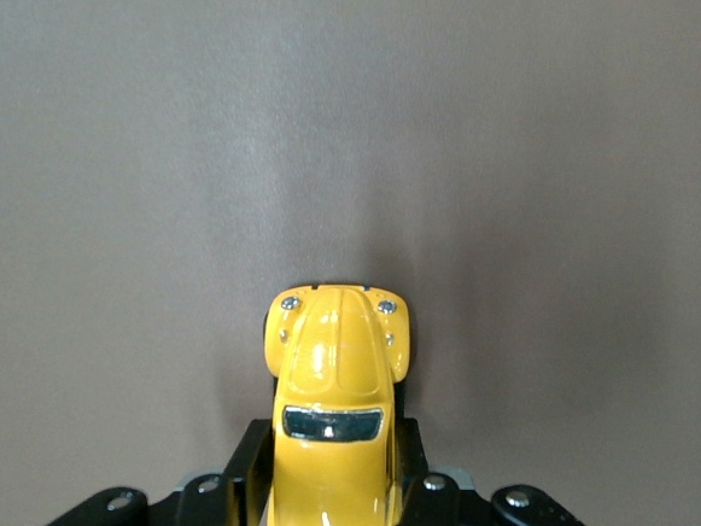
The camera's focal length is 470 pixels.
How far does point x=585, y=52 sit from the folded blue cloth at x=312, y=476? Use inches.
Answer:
not in frame
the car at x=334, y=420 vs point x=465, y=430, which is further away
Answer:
point x=465, y=430
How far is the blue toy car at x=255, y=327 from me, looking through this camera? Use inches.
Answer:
not in the image
